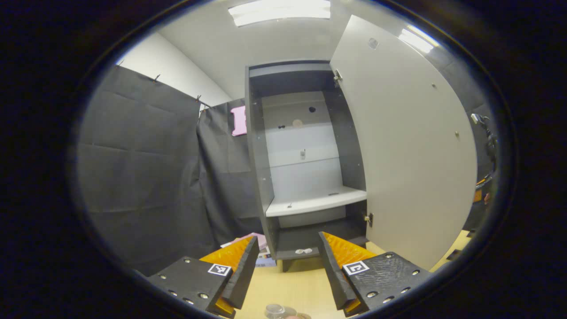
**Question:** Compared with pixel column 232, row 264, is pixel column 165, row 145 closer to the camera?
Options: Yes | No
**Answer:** No

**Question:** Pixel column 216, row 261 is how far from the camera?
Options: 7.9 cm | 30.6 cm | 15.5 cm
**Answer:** 7.9 cm

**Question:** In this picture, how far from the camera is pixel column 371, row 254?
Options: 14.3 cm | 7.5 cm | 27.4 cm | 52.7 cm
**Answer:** 7.5 cm

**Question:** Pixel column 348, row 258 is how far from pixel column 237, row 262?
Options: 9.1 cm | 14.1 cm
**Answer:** 9.1 cm

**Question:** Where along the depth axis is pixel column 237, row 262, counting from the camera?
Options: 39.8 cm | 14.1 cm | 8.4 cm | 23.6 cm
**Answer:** 8.4 cm

